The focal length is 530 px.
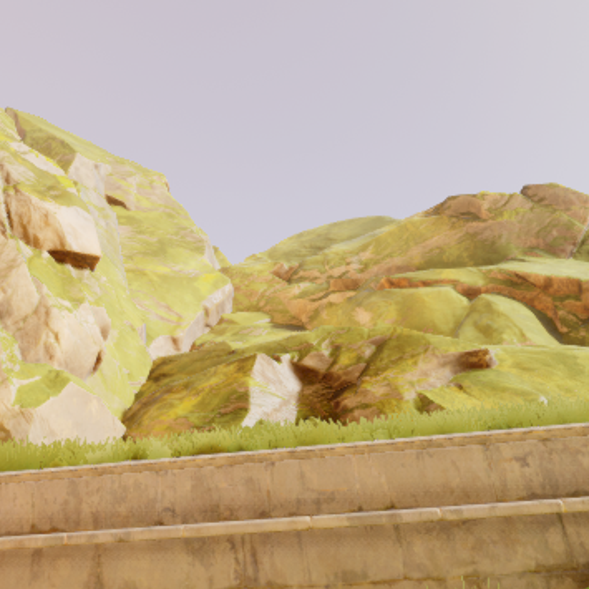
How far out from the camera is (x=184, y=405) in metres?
9.21

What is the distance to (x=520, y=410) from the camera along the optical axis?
5722 mm

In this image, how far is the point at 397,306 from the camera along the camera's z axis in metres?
13.6

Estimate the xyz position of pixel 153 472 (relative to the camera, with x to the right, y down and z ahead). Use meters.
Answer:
(-1.33, 1.60, 5.15)

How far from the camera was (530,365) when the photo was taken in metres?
9.17

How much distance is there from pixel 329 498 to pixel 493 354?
5.51 m

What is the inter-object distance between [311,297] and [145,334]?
5.52 meters

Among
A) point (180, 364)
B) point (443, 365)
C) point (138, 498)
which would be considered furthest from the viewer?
point (180, 364)

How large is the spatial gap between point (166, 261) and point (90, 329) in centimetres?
648

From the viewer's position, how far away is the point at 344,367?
30.7 ft

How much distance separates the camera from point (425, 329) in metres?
12.6

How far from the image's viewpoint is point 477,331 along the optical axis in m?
12.0

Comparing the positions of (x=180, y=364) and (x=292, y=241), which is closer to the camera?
(x=180, y=364)

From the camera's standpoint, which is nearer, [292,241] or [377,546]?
[377,546]

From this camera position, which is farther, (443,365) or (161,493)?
(443,365)

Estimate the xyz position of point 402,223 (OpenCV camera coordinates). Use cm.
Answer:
(360, -253, 1823)

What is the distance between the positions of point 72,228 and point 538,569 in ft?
30.5

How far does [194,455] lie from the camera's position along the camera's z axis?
5.67 m

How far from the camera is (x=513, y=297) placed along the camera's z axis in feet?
43.6

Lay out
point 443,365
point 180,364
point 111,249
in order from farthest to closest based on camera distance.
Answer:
point 111,249, point 180,364, point 443,365

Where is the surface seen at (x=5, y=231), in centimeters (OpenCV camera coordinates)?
(-535, -118, 931)

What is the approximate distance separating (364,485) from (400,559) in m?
0.59

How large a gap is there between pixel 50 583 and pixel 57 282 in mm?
6048
